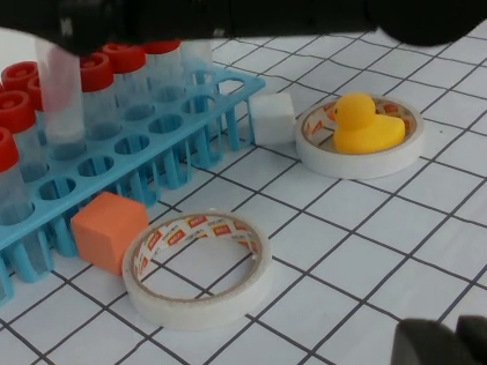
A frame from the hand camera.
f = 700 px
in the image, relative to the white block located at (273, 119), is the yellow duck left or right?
right

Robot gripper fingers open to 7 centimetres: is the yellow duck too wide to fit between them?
no

